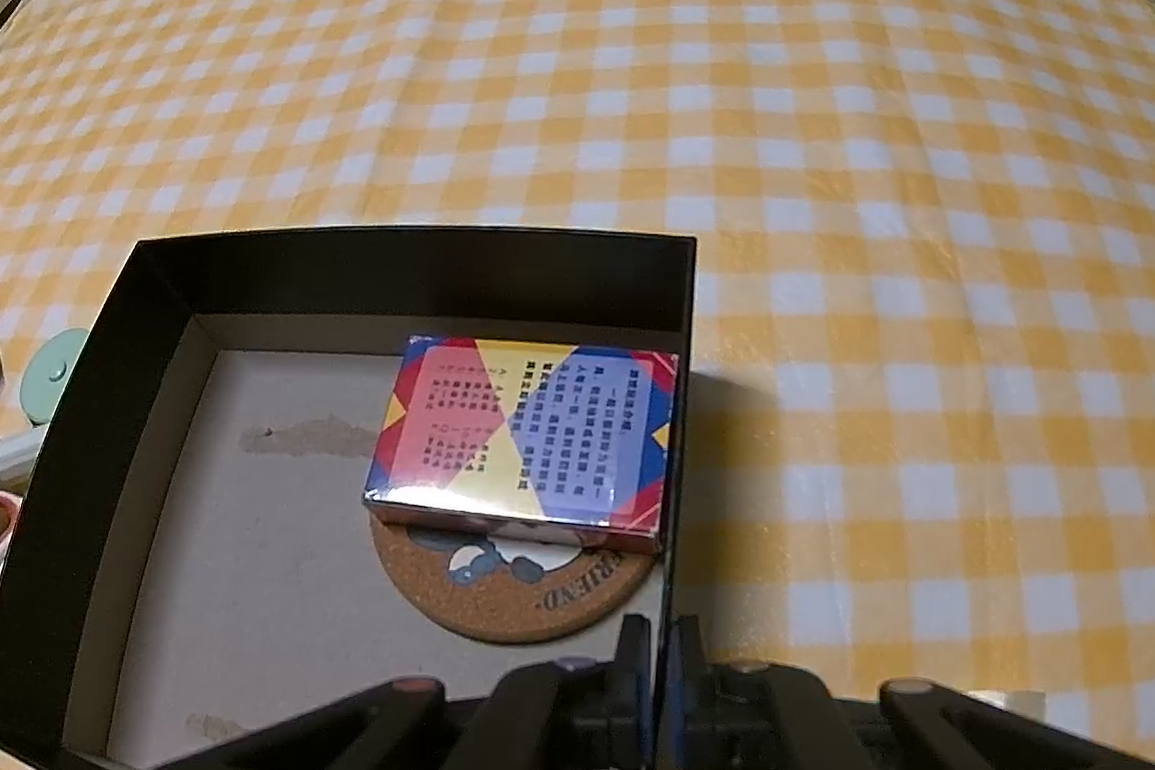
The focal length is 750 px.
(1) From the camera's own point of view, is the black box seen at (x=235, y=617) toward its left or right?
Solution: left
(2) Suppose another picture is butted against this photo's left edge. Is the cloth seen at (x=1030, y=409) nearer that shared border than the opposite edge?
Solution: no
